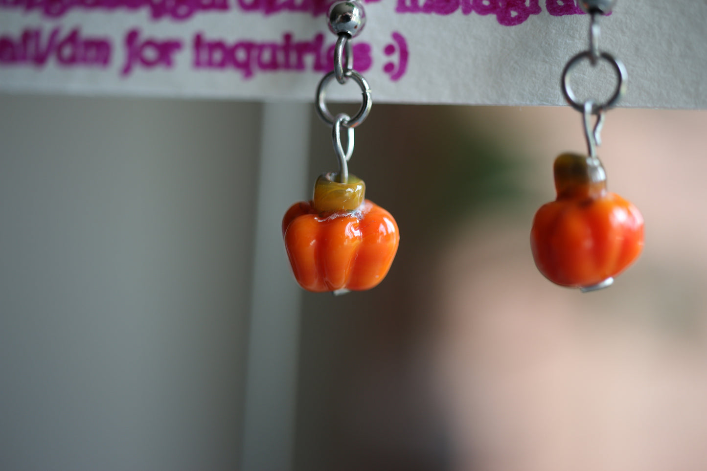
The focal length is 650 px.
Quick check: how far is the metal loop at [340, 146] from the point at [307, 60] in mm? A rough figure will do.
19 mm
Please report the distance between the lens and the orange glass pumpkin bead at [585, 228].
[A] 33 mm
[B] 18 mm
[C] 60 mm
[C] 60 mm
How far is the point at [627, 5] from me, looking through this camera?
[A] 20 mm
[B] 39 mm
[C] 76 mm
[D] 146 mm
[C] 76 mm
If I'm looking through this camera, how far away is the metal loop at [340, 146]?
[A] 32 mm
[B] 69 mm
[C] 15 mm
[B] 69 mm
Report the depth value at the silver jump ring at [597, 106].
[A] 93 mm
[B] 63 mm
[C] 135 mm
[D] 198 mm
[B] 63 mm
